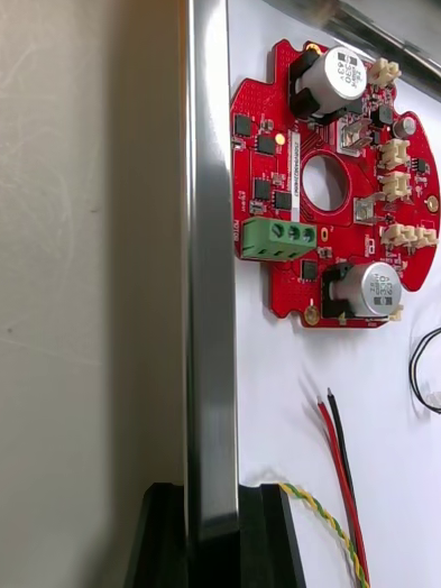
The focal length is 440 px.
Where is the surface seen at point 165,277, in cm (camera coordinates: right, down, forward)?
(-1.4, -0.4, 11.3)

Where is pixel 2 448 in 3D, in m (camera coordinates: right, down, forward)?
(-0.044, 0.031, 0.089)

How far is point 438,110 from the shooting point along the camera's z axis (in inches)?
7.84

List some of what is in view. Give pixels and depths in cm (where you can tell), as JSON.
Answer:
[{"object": "circuit board", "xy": [334, 194], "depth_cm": 15.0}, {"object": "black cable", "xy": [413, 364]}]

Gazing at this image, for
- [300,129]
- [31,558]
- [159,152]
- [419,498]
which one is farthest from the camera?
[419,498]

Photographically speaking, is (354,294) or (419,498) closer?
(354,294)

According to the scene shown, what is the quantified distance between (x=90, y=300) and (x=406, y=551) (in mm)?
157

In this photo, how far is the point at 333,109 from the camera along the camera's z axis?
134mm

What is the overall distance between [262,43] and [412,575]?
203 mm

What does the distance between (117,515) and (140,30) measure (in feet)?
0.391

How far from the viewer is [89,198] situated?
10.2 cm

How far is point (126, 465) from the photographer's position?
0.343 ft

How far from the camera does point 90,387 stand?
0.100m

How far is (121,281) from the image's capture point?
0.106 metres

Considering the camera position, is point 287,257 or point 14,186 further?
point 287,257

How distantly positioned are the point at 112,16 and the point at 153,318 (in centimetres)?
7.6

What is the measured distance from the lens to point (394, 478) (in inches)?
6.64

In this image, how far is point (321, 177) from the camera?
146mm
